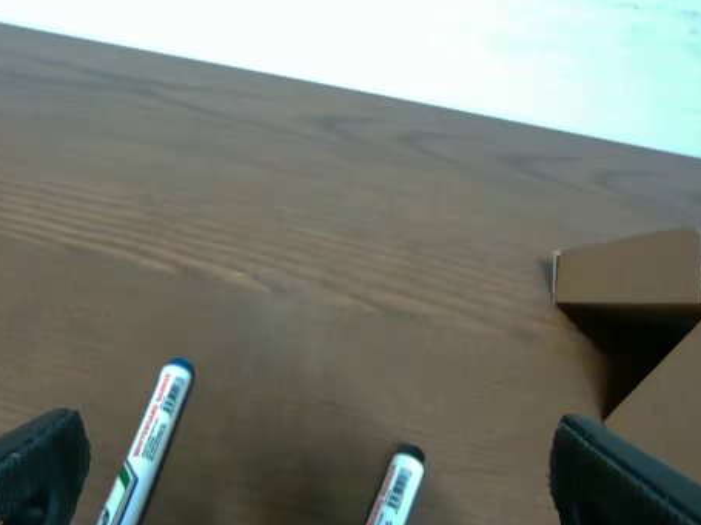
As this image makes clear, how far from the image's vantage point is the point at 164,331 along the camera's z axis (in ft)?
0.923

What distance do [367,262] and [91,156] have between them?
0.794ft

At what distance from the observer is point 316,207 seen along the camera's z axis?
15.73 inches

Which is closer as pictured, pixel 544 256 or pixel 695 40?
pixel 544 256

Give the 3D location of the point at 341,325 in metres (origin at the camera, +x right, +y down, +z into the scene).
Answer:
(-0.006, 0.039, 0.313)

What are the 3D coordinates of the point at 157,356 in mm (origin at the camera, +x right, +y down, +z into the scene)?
(-106, 52, 268)

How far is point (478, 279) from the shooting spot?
0.370 metres

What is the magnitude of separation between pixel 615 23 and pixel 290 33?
0.330 meters

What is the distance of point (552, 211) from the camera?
0.460 metres

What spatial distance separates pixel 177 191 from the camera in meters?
0.381

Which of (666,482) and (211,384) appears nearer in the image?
(666,482)

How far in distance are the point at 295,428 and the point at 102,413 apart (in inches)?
3.78

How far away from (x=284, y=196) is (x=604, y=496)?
1.139 ft

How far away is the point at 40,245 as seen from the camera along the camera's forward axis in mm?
311

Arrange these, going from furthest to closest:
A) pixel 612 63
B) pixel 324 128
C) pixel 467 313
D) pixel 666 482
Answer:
pixel 612 63 > pixel 324 128 > pixel 467 313 > pixel 666 482

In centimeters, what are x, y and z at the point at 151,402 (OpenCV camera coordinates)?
(-9.5, 6.7, 23.2)

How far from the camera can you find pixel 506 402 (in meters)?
0.294

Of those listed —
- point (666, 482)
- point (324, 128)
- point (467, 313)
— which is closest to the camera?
point (666, 482)

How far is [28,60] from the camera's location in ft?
1.632

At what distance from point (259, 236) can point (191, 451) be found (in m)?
0.167

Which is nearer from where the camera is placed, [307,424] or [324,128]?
[307,424]

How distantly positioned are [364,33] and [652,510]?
1.775 ft

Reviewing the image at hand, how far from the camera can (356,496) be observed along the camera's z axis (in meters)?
0.235
